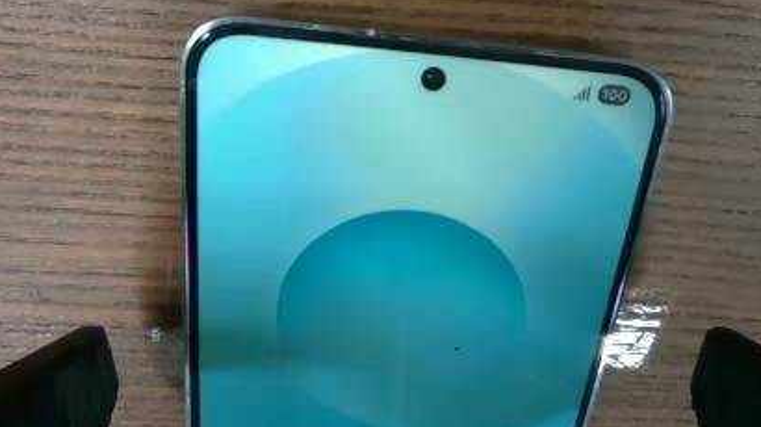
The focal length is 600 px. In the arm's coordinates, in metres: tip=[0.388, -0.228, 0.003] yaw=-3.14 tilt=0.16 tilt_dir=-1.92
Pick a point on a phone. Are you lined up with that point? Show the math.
Phone: pixel (420, 171)
Going straight down, the gripper lands at: (404, 339)
Error right in the image ≈ 0.002 m
Error up in the image ≈ 0.030 m
Image right, in the arm's axes = (cos(yaw), sin(yaw)) = (cos(-3.14), sin(-3.14)) = (-1.000, -0.002)
Image up, in the arm's axes = (-sin(yaw), cos(yaw)) = (0.002, -1.000)
Move = error right × image right + error up × image up = 0.002 × (-1.000, -0.002) + 0.030 × (0.002, -1.000) = (-0.002, -0.030) m
New position = tip + move = (0.388, -0.228) + (-0.002, -0.030) = (0.386, -0.258) m
Distance to move = √((-0.002)² + (-0.030)²) = 0.030 m
Lined up (within 0.02 m)? 0.030 ≥ 0.02, so no
